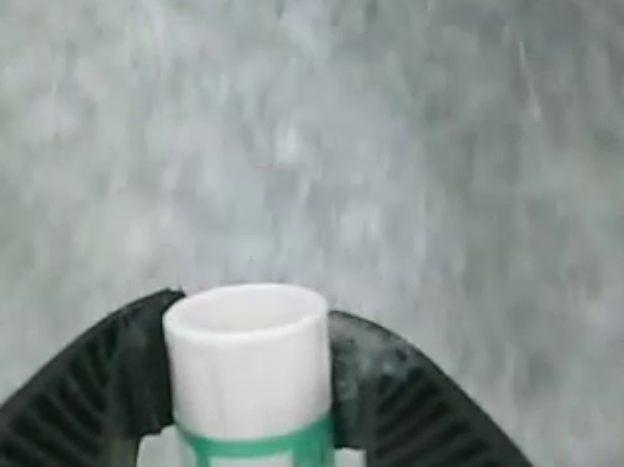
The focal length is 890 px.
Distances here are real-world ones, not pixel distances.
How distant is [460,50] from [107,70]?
0.068 meters

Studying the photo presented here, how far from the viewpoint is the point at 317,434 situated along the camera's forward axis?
0.375ft

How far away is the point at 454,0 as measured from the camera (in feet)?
0.547

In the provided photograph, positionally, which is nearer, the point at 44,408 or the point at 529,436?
the point at 44,408

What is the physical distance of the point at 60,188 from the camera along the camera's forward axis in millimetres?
179

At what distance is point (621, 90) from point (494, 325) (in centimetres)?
5.5

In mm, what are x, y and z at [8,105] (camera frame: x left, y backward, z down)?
(59, -173, -25)

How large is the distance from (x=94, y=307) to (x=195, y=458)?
0.081 metres

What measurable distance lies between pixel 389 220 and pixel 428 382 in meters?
0.071

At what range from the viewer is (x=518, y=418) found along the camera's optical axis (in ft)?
0.651

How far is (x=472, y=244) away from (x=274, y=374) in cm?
8.3

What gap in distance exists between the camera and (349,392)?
11.7cm

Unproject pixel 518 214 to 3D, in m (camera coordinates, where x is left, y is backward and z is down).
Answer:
(-0.042, -0.182, -0.004)

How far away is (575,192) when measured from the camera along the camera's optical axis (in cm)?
18.0

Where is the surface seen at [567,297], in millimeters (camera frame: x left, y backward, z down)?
(-54, -188, 13)

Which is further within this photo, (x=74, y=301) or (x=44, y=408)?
(x=74, y=301)

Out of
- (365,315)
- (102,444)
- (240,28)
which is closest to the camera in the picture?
(102,444)

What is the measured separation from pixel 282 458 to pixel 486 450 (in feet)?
0.084

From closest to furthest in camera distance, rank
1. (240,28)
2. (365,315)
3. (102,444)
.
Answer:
(102,444) → (240,28) → (365,315)

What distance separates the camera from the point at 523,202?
18.1cm

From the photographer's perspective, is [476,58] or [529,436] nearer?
[476,58]

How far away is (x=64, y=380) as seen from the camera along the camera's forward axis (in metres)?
0.111

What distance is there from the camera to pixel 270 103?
17.3 centimetres
